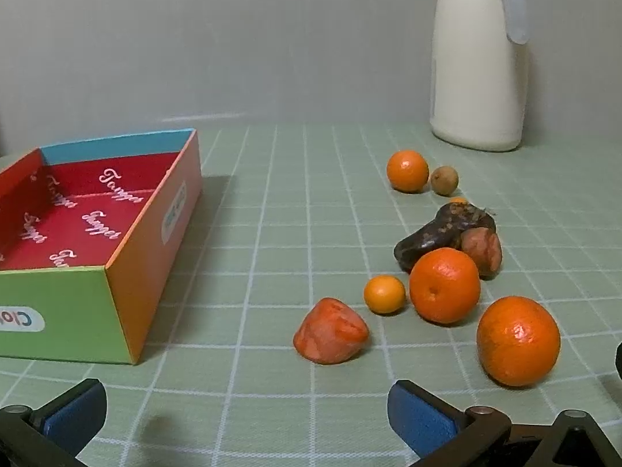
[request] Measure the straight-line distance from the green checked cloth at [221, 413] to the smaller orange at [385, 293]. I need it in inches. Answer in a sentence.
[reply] The distance is about 4.3in.
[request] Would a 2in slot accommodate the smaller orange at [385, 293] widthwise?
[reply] Yes.
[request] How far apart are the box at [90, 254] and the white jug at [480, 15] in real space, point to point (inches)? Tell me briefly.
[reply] Roughly 19.3in in a straight line.
